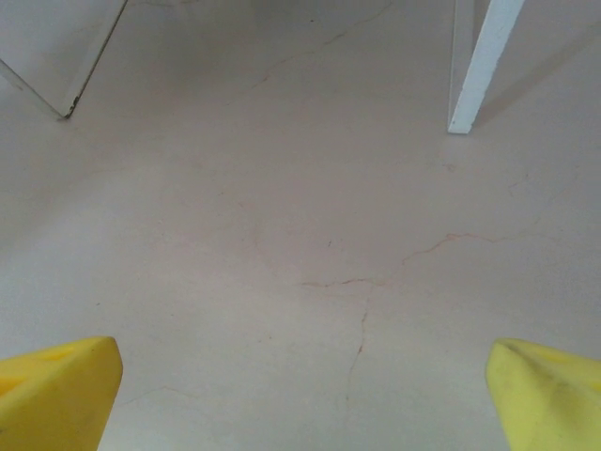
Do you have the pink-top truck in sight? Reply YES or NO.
NO
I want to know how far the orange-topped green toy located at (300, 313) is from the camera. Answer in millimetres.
Not visible
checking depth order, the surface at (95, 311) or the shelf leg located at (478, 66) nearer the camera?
shelf leg located at (478, 66)
